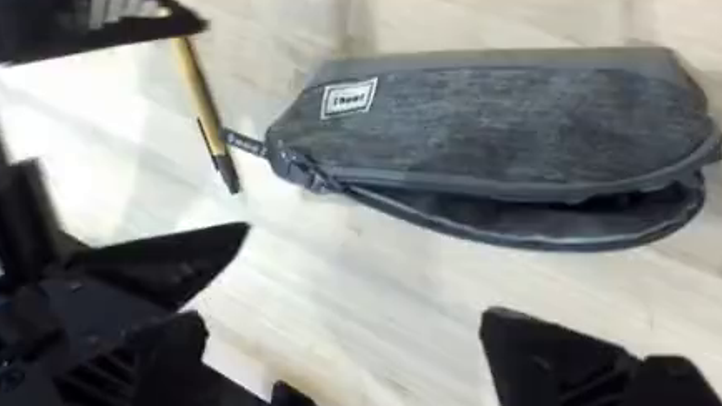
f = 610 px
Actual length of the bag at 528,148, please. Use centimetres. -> That's around 22.9 centimetres.
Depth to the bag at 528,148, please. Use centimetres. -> About 27.5 centimetres from the camera.
